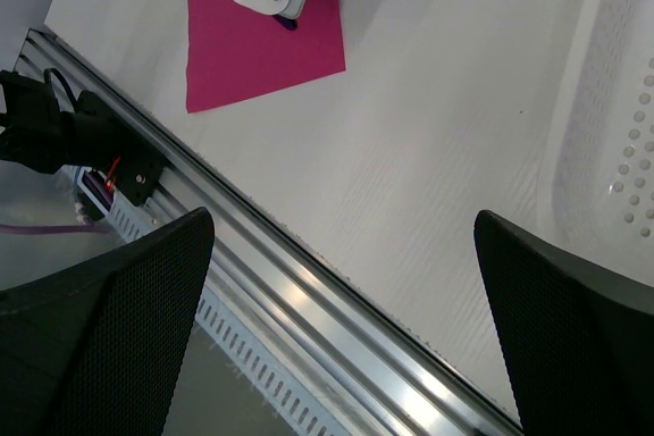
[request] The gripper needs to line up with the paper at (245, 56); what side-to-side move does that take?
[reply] Estimate: 107 millimeters left.
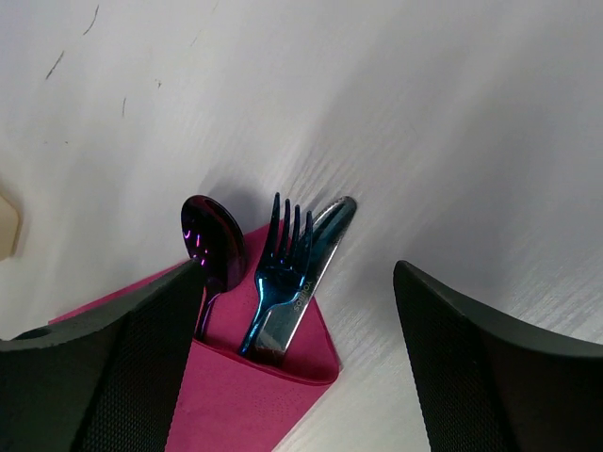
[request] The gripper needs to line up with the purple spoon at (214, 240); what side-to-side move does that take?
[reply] Estimate: 36 millimeters left.
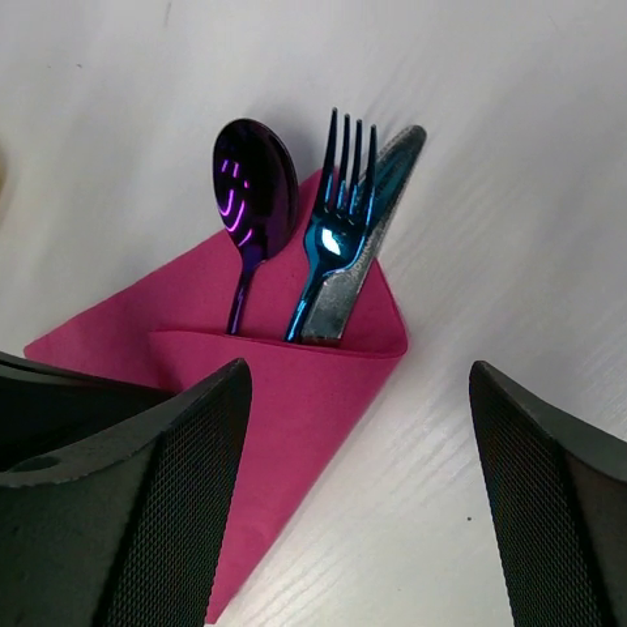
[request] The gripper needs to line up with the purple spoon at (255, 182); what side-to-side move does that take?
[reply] Estimate: 37 millimeters left.
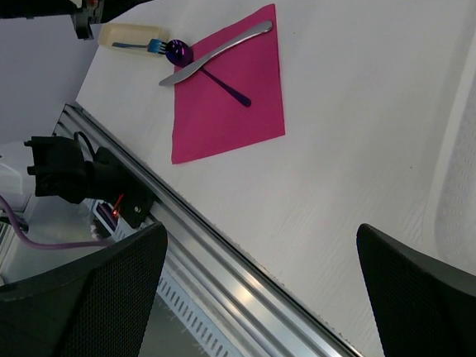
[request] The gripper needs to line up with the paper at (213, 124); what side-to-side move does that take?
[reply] Estimate: 77 millimeters left.
